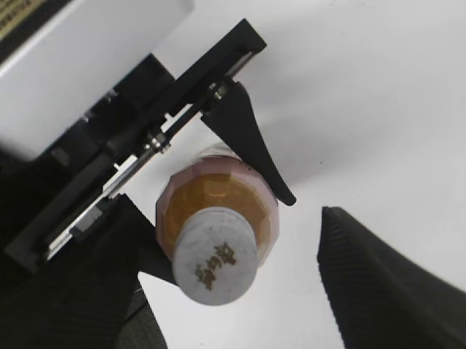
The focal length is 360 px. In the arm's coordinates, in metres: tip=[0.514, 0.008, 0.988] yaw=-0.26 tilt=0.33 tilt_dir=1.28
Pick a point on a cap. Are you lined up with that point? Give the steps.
Cap: at (216, 254)
Spot straight below the gripper: (231, 235)
Offset right in the image ≈ -0.005 m
Offset up in the image ≈ -0.006 m
Image right, in the arm's axes = (cos(yaw), sin(yaw)) = (cos(-0.26), sin(-0.26)) = (0.966, -0.257)
Image up, in the arm's axes = (-sin(yaw), cos(yaw)) = (0.257, 0.966)
Move = offset right × image right + offset up × image up = -0.005 × (0.966, -0.257) + (-0.006) × (0.257, 0.966) = (-0.006, -0.005) m
New position = tip + move = (0.514, 0.008) + (-0.006, -0.005) = (0.508, 0.003) m
Distance to move = √((-0.006)² + (-0.005)²) = 0.008 m
Lined up (within 0.02 m)? 0.008 < 0.02, so yes
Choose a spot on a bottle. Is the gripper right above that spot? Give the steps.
Bottle: at (212, 196)
Spot straight below the gripper: (231, 235)
Offset right in the image ≈ -0.008 m
Offset up in the image ≈ 0.005 m
Image right, in the arm's axes = (cos(yaw), sin(yaw)) = (cos(-0.26), sin(-0.26)) = (0.966, -0.257)
Image up, in the arm's axes = (-sin(yaw), cos(yaw)) = (0.257, 0.966)
Move = offset right × image right + offset up × image up = -0.008 × (0.966, -0.257) + 0.005 × (0.257, 0.966) = (-0.006, 0.007) m
New position = tip + move = (0.514, 0.008) + (-0.006, 0.007) = (0.508, 0.015) m
Distance to move = √((-0.006)² + 0.007²) = 0.009 m
Lined up (within 0.02 m)? 0.009 < 0.02, so yes
